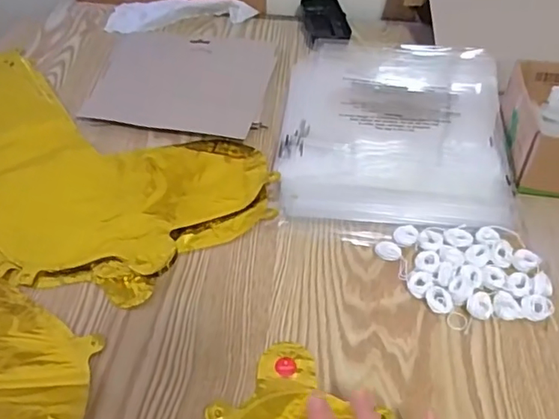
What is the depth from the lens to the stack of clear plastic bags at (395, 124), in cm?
58.1
